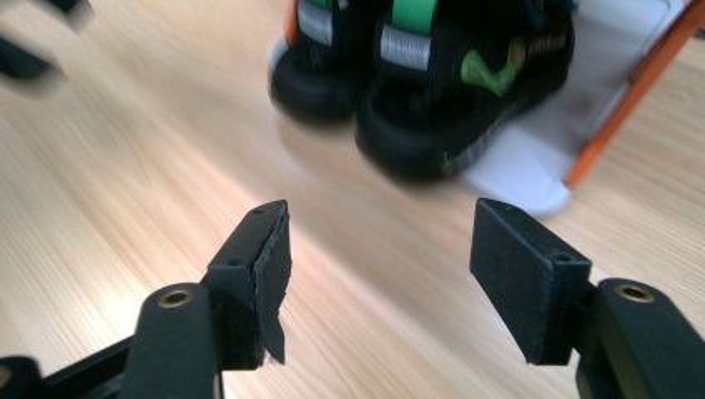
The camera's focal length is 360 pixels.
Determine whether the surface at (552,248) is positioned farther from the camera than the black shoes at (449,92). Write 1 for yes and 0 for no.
0
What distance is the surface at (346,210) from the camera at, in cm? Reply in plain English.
Along the camera's viewing axis, the surface at (346,210) is 22.7 centimeters out.
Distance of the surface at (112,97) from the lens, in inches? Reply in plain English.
Seen from the camera, the surface at (112,97) lies at a depth of 11.4 inches.
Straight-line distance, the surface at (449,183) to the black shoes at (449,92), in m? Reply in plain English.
The distance separating the surface at (449,183) and the black shoes at (449,92) is roughly 0.057 meters.
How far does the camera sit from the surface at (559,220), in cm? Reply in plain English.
The estimated depth of the surface at (559,220) from the camera is 21.8 centimeters.
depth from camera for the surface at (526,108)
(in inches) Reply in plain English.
The camera sees the surface at (526,108) at a depth of 9.7 inches.
